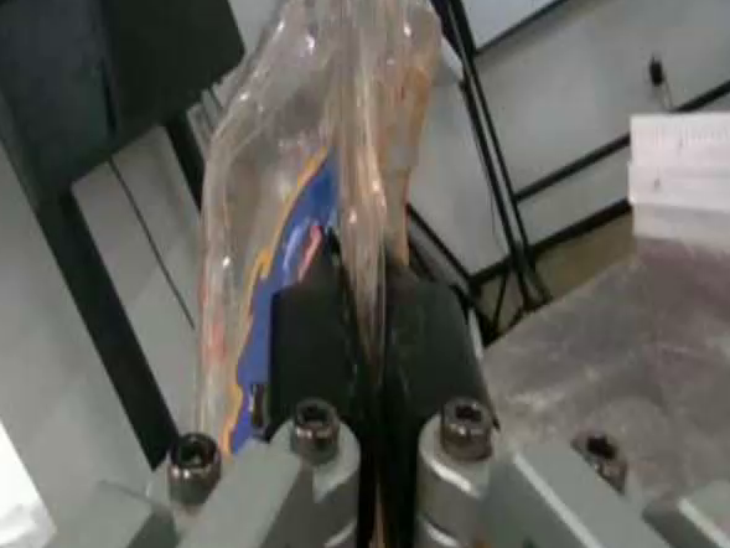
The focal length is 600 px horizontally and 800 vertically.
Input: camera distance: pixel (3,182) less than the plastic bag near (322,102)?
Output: No
